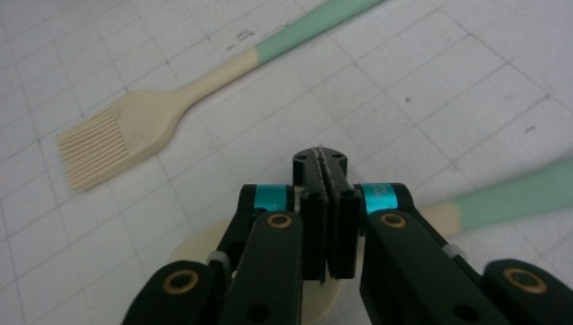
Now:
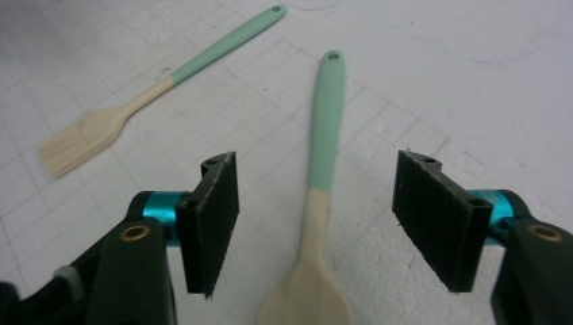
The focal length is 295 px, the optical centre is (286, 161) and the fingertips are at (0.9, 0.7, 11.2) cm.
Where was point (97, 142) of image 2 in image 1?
[141, 149]
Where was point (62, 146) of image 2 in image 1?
[91, 145]
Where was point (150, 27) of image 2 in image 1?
out of view
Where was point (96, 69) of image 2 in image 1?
[144, 17]
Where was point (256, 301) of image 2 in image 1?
out of view
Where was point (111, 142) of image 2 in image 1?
[159, 148]
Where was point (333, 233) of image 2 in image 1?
out of view
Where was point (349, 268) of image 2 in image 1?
out of view
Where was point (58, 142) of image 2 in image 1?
[86, 136]
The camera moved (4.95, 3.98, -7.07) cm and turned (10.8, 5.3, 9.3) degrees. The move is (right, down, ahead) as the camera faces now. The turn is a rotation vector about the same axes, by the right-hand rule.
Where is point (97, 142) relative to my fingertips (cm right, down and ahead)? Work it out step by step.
In image 1: (141, 149)
Lens distortion: small
Without the rotation = (141, 149) rotated by (-10.8, -5.3, -9.3) degrees = (107, 233)
Shift in y = 233 - 142 = 91 px
Pixels from centre = 233 - 161 = 72 px
Depth = (focal length · move down - pixels from centre · move ahead) / shift = (295 · 3.98 - 72 · (-7.07)) / 91 = (1174.1 - (-509.04)) / 91 = 1683.14 / 91 = 18.5 cm
Right of the camera = (x - centre x) · depth / focal length = (97 - 286) · 18.5 / 295 = -11.9 cm
Down from the camera = (y - centre y) · depth / focal length = (142 - 161) · 18.5 / 295 = -1.2 cm
From the fingertips = (right, down, depth) - fingertips = (-11.9, -1.2, 18.5) - (0.9, 0.7, 11.2) = (-12.8, -1.9, 7.3) cm
If I closed now, would that point be between the fingertips? no
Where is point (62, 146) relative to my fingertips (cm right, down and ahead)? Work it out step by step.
In image 1: (91, 145)
Lens distortion: small
Without the rotation = (91, 145) rotated by (-10.8, -5.3, -9.3) degrees = (50, 239)
Shift in y = 239 - 146 = 93 px
Pixels from centre = 239 - 161 = 78 px
Depth = (focal length · move down - pixels from centre · move ahead) / shift = (295 · 3.98 - 78 · (-7.07)) / 93 = (1174.1 - (-551.46)) / 93 = 1725.56 / 93 = 18.6 cm
Right of the camera ≈ -14.3 cm
Down from the camera ≈ -1.0 cm
From the fingertips = (right, down, depth) - fingertips = (-14.3, -1.0, 18.6) - (0.9, 0.7, 11.2) = (-15.2, -1.7, 7.4) cm
If I closed now, would that point be between the fingertips? no
